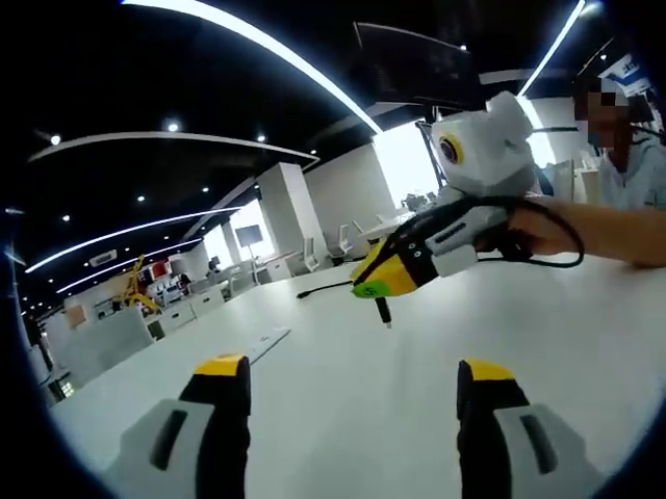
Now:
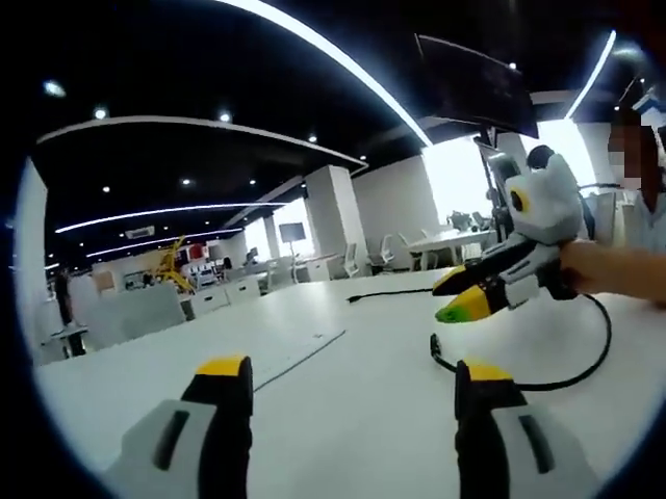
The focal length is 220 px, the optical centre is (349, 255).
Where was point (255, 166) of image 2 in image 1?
[208, 173]
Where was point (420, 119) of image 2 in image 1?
[368, 107]
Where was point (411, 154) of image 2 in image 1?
[362, 143]
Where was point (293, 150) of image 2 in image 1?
[244, 152]
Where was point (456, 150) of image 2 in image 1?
[406, 134]
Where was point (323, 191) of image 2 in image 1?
[276, 190]
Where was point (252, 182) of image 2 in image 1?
[206, 190]
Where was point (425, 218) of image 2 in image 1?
[380, 205]
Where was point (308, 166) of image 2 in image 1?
[259, 167]
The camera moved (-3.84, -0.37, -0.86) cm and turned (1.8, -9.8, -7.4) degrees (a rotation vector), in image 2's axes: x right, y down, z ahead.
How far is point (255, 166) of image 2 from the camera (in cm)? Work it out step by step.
In image 1: (208, 173)
Lens distortion: too large to triangulate
Estimated depth ≈ 388.9 cm
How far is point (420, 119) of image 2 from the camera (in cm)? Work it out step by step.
In image 1: (368, 107)
Lens distortion: too large to triangulate
Estimated depth ≈ 322.4 cm
